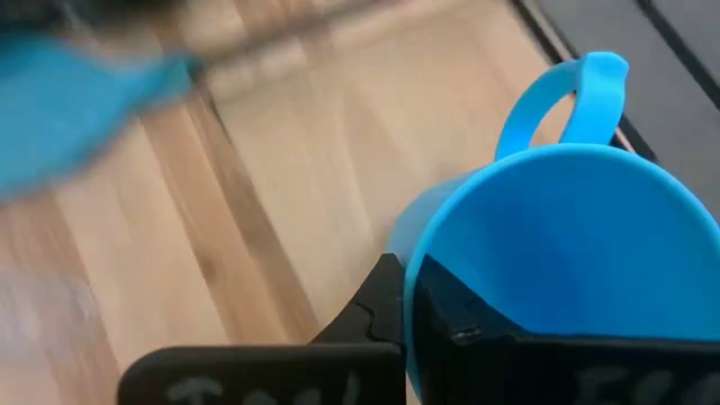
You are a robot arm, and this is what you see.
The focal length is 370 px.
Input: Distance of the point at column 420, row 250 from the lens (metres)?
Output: Close to 0.087 m.
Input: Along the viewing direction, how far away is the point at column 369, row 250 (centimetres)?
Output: Approximately 19.1 cm.
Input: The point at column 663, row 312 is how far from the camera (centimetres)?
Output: I'd say 11.3 cm.
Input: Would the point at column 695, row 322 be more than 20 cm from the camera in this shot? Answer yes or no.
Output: no
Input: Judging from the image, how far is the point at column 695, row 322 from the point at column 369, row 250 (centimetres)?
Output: approx 12.7 cm
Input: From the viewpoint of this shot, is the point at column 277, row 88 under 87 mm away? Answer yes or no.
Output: no
